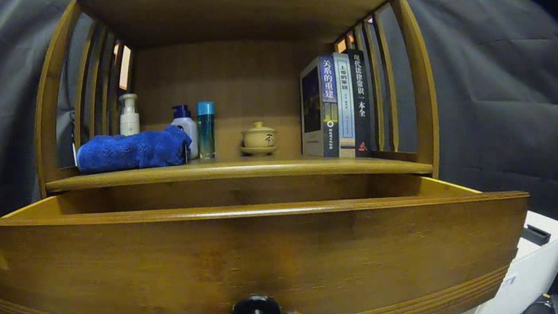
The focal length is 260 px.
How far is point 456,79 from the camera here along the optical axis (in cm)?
109.6

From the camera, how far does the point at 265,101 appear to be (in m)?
0.669

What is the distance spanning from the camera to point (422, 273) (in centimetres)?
15.4

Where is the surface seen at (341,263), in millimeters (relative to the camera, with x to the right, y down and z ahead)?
(39, 71, 141)

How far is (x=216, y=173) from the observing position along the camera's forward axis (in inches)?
11.45

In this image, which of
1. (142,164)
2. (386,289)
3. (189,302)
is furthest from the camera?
(142,164)

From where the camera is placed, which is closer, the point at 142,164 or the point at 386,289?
the point at 386,289

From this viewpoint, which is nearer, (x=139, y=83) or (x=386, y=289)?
(x=386, y=289)

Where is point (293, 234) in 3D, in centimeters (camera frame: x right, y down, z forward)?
(0.8, 4.8, 13.5)

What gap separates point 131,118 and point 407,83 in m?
1.083

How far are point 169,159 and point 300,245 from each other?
11.30 inches

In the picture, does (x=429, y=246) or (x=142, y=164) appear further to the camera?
(x=142, y=164)

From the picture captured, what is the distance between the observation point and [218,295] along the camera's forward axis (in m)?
0.129

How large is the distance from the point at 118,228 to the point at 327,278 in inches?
5.06

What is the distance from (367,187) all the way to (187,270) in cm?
42.1

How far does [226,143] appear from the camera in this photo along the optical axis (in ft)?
2.138

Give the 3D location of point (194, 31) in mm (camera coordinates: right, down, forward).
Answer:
(-199, -383, 568)

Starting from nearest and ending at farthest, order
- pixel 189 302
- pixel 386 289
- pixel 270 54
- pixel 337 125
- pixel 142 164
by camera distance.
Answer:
pixel 189 302 → pixel 386 289 → pixel 142 164 → pixel 337 125 → pixel 270 54

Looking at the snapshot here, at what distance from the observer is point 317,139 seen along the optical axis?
0.546 metres

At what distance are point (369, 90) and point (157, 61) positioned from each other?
0.534 m

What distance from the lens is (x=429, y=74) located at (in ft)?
1.103

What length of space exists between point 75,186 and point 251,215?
280mm

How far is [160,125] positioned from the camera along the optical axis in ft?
2.039
